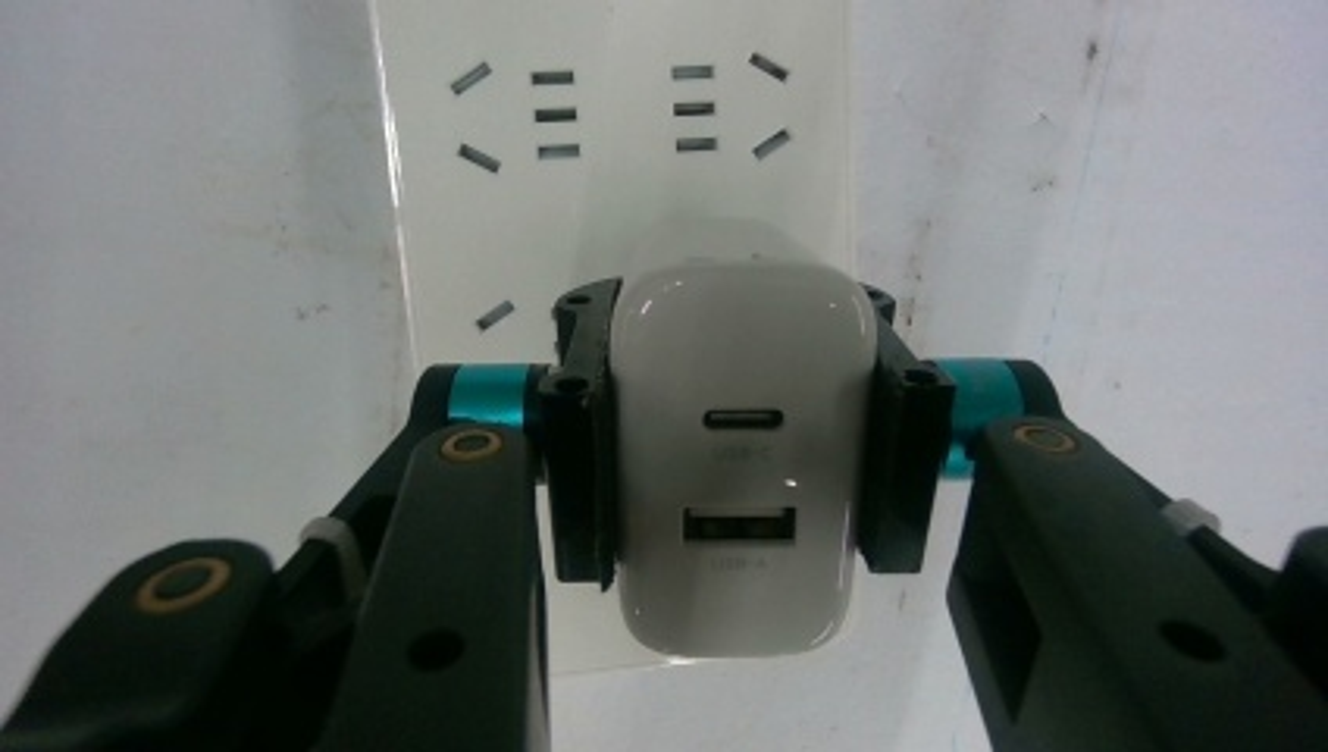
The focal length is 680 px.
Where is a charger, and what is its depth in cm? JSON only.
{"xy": [743, 471], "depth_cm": 8.9}
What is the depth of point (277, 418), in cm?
15.5
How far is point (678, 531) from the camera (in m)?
0.093
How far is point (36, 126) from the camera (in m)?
0.139
